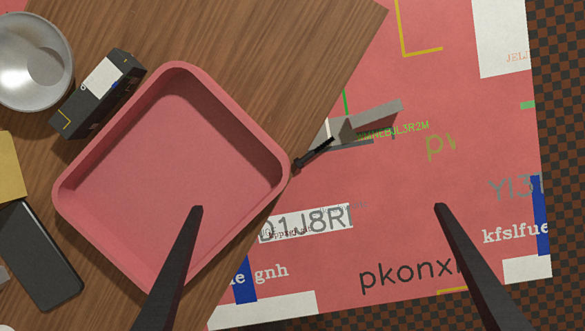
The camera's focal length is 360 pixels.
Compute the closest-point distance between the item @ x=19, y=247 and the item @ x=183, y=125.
5.4 cm
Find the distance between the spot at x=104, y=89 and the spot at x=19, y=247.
24.1 cm
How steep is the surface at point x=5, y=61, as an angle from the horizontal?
42°
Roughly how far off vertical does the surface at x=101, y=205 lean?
90°
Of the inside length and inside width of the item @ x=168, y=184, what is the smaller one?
17.7 cm
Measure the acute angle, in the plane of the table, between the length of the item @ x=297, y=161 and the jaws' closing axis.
36°
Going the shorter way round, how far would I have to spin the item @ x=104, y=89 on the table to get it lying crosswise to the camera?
45°
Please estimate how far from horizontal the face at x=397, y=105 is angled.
0°
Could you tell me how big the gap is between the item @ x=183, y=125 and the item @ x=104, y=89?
2.1 cm
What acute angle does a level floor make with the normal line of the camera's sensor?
82°
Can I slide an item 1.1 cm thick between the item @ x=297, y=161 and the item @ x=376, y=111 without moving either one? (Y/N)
Y
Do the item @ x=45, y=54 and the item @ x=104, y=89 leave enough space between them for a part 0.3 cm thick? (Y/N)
Y
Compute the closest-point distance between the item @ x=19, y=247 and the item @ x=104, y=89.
11.4 cm
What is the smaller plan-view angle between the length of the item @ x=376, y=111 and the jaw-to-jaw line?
20°
